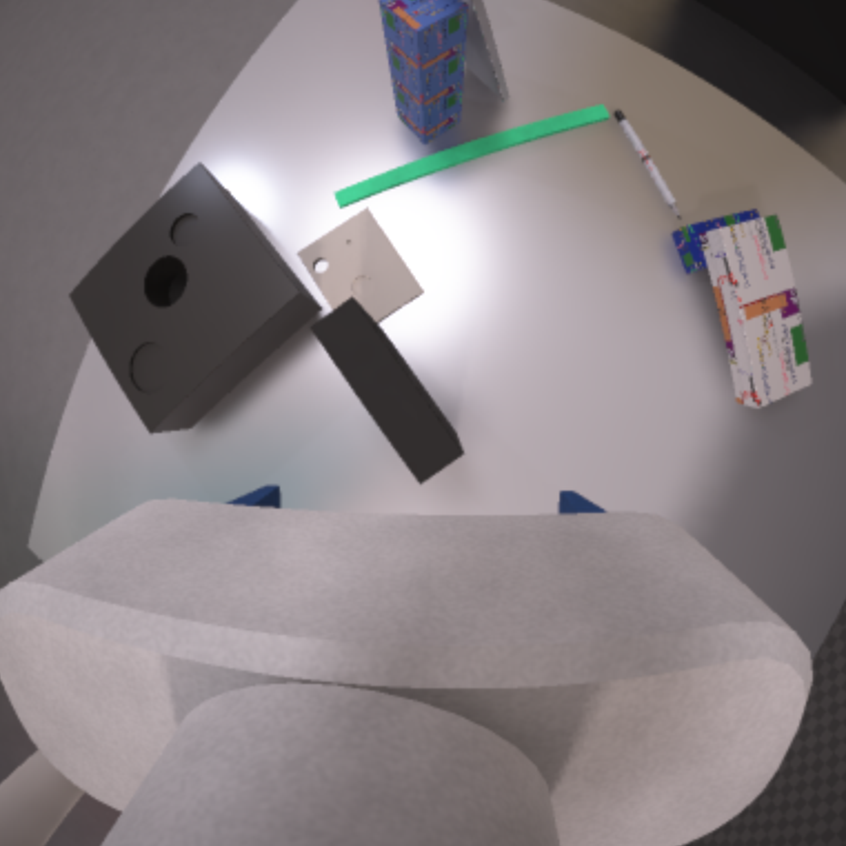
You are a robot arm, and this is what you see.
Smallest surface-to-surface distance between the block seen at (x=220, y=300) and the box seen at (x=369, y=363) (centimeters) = 4.9 centimetres
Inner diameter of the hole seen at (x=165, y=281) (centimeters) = 4.3 centimetres
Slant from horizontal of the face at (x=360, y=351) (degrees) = 0°
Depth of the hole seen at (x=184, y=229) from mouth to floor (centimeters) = 0.6 centimetres
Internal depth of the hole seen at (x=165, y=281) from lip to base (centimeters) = 4.3 centimetres
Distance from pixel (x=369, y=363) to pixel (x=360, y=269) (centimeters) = 17.8 centimetres
